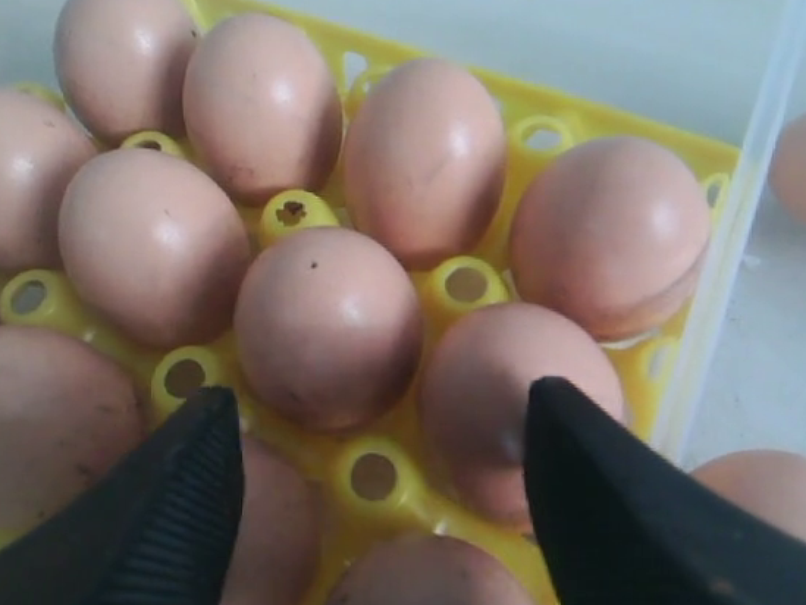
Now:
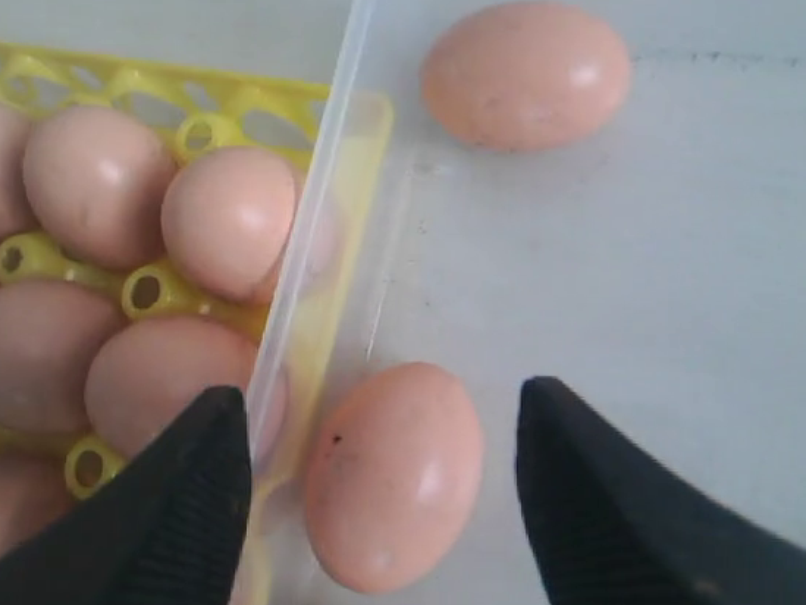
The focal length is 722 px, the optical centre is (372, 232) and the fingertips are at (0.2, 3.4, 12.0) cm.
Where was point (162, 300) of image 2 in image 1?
[488, 298]
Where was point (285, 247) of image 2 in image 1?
[699, 264]
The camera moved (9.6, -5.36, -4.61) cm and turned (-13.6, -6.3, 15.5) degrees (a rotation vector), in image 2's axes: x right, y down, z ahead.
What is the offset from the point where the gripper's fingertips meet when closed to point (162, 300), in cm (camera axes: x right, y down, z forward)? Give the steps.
In image 1: (488, 298)
Lens distortion: small
Without the rotation = (488, 298) rotated by (13.6, 6.3, -15.5) degrees = (563, 81)
Parallax in x = 563 - 162 = 401 px
Pixels from centre = 563 - 372 = 191 px
Depth = (focal length * move right - pixels from centre * move ahead) / parallax = (722 * 9.6 - 191 * (-4.61)) / 401 = (6931.2 - (-880.51)) / 401 = 7811.71 / 401 = 19.5 cm
Right of the camera = (x - centre x) * depth / focal length = (162 - 372) * 19.5 / 722 = -5.7 cm
Down from the camera = (y - centre y) * depth / focal length = (300 - 232) * 19.5 / 722 = 1.8 cm
Offset = (right, down, depth) - fingertips = (-5.7, 1.8, 19.5) - (0.2, 3.4, 12.0) = (-5.9, -1.6, 7.5) cm
Would the fingertips close on that exact spot? no
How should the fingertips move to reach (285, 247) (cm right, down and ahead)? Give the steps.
In image 1: (699, 264)
Lens distortion: small
Without the rotation = (699, 264) rotated by (13.6, 6.3, -15.5) degrees = (785, -20)
Parallax in x = 785 - 285 = 500 px
Pixels from centre = 785 - 372 = 413 px
Depth = (focal length * move right - pixels from centre * move ahead) / parallax = (722 * 9.6 - 413 * (-4.61)) / 500 = (6931.2 - (-1903.93)) / 500 = 8835.13 / 500 = 17.7 cm
Right of the camera = (x - centre x) * depth / focal length = (285 - 372) * 17.7 / 722 = -2.1 cm
Down from the camera = (y - centre y) * depth / focal length = (247 - 232) * 17.7 / 722 = 0.4 cm
Offset = (right, down, depth) - fingertips = (-2.1, 0.4, 17.7) - (0.2, 3.4, 12.0) = (-2.3, -3.0, 5.7) cm
Would the fingertips close on that exact spot? no
